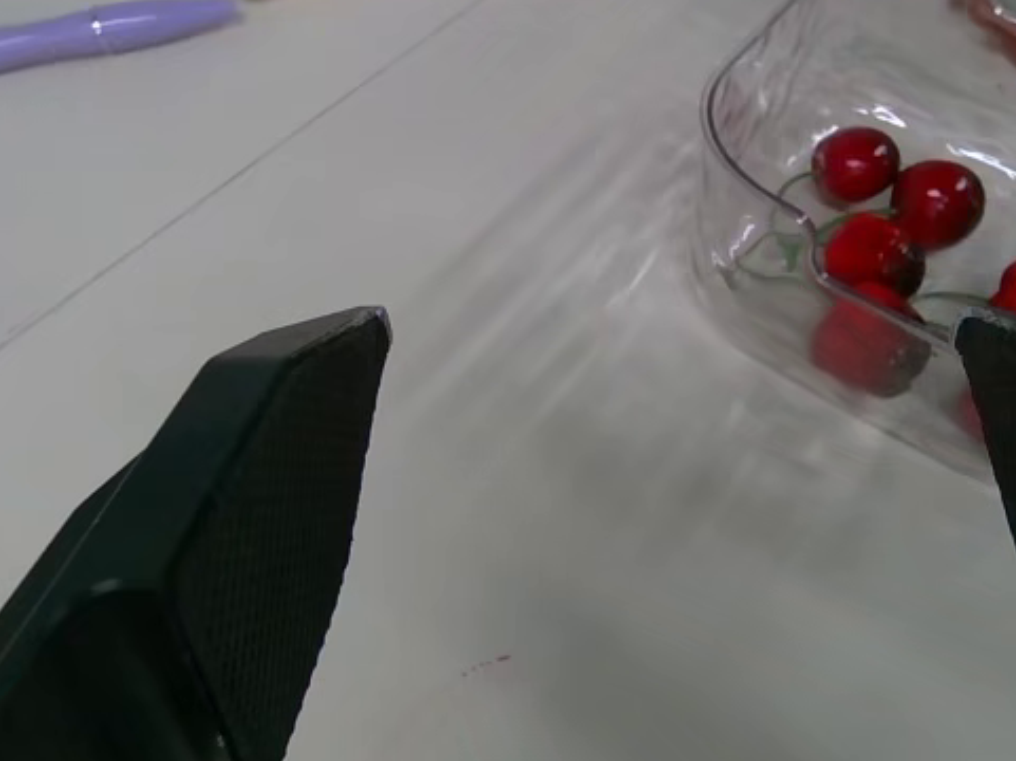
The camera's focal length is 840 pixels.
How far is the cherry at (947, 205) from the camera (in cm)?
27.7
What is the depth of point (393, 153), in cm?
31.9
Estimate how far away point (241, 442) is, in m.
0.07
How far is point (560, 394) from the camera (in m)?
0.26
